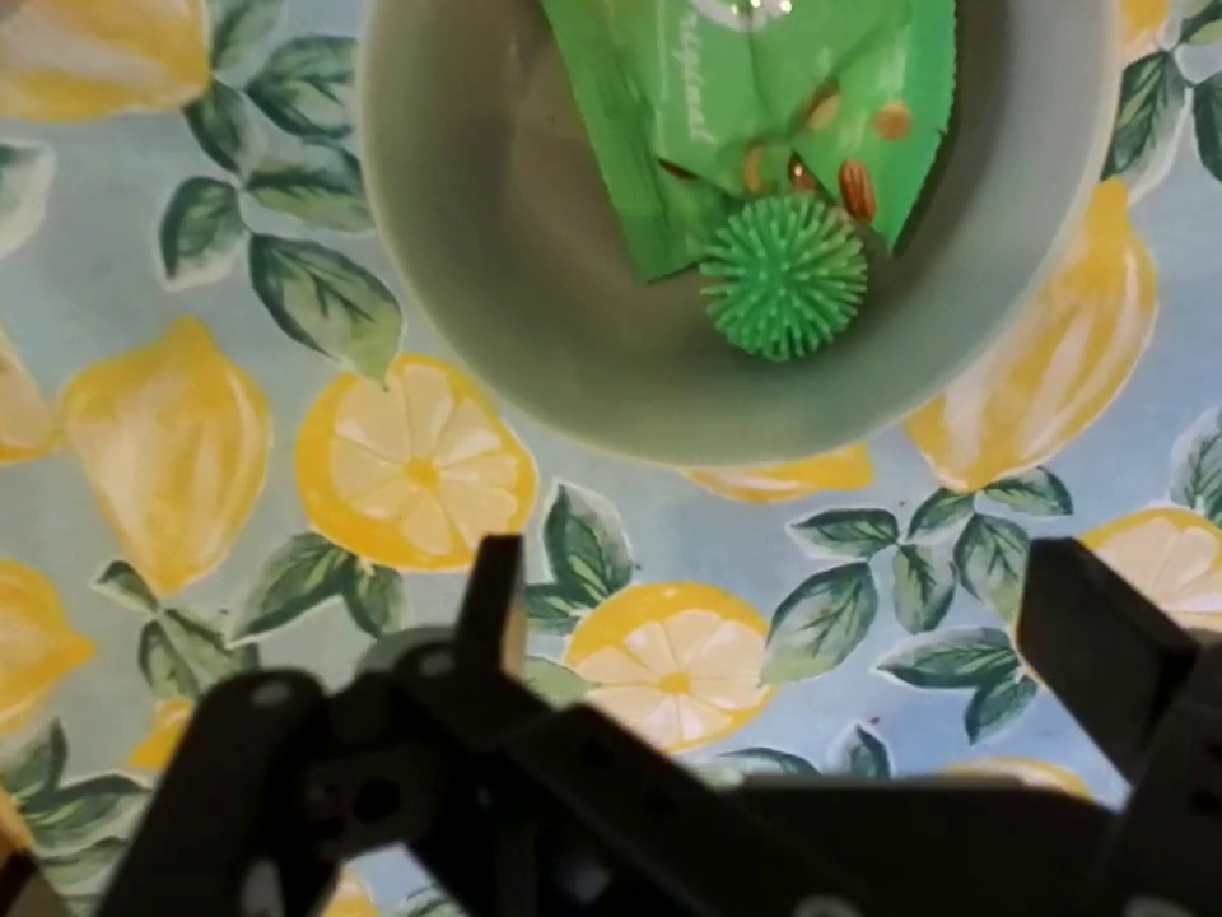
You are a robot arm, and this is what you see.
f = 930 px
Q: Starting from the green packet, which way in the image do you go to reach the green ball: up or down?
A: down
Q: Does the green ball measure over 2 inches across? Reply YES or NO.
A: NO.
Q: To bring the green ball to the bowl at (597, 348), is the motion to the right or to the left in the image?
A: left
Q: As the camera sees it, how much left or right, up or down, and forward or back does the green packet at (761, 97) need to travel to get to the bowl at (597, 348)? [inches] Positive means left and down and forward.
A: (1.4, 2.0, 1.3)
